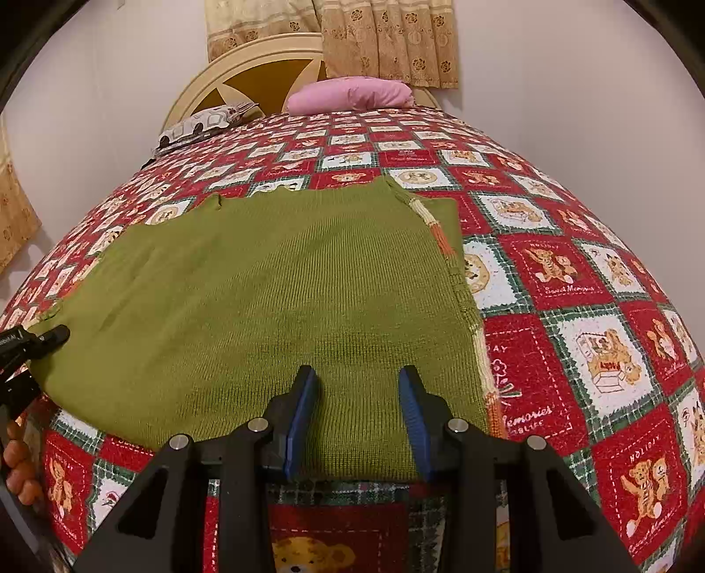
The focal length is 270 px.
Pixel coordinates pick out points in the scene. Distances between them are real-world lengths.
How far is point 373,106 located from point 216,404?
1174mm

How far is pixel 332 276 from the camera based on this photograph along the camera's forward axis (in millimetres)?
156

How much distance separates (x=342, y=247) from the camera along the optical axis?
0.571 ft

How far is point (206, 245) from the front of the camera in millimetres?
205

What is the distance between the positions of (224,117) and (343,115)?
674 millimetres

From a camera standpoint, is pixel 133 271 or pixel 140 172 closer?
pixel 133 271

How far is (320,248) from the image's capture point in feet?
0.577

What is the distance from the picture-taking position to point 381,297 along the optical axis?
0.142 meters

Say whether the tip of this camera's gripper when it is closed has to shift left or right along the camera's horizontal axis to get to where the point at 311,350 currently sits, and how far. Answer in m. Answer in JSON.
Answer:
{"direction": "left", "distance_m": 0.021}

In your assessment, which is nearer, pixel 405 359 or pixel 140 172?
pixel 405 359

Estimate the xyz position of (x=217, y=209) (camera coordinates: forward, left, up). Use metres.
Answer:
(0.264, 0.153, 0.106)

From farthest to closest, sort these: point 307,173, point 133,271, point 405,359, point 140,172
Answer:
point 140,172 → point 307,173 → point 133,271 → point 405,359

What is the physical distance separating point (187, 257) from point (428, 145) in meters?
0.463

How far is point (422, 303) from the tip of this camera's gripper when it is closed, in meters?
0.050

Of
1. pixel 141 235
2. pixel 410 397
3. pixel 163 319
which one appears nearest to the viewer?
pixel 410 397

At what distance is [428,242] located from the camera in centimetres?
17.2

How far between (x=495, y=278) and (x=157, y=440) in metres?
0.228

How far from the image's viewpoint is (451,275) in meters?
0.150

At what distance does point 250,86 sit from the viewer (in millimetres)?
1121

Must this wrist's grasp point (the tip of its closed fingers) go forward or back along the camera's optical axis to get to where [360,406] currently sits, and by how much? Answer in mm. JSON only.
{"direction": "back", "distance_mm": 26}

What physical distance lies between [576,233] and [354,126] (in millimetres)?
620

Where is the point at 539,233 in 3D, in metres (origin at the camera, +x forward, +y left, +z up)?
(0.222, -0.185, 0.071)

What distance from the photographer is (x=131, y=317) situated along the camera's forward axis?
0.146 meters

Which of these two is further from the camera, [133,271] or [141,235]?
[141,235]

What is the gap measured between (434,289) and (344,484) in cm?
10.6

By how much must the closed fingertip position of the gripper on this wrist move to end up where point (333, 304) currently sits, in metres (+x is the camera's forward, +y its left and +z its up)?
(0.012, 0.012, 0.036)

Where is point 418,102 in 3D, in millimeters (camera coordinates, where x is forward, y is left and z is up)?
(1216, -366, 1166)
